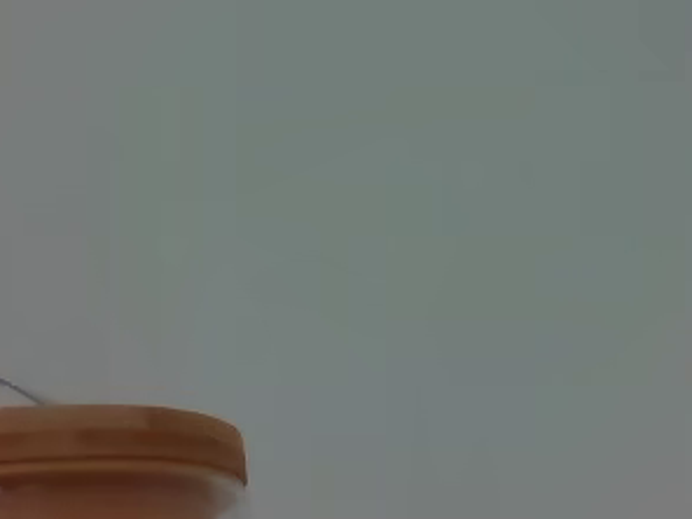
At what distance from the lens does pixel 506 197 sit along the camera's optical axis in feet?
1.569

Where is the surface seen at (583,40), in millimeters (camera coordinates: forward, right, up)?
(482, 82, 75)

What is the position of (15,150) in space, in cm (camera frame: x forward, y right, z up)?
(52.2, -12.1, 4.0)

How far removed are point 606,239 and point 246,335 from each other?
127 millimetres

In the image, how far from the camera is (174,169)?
50.8 cm

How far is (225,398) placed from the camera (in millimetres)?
488

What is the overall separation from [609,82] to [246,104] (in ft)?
0.421

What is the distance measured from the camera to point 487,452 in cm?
46.4

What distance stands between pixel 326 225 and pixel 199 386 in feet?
0.231

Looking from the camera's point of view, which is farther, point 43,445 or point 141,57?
point 141,57

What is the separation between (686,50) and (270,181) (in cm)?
15.1

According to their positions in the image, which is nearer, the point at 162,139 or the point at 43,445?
the point at 43,445

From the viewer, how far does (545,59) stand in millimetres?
484

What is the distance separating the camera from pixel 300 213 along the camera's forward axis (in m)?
0.494

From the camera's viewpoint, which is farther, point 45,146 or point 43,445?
point 45,146

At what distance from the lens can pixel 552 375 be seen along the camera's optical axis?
464 mm

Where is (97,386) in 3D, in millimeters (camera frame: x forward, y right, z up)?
(500, -86, -44)

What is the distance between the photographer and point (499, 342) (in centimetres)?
47.0

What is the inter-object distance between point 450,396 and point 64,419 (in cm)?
17.1

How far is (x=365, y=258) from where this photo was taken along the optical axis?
485mm

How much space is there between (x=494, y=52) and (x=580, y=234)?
0.235 ft
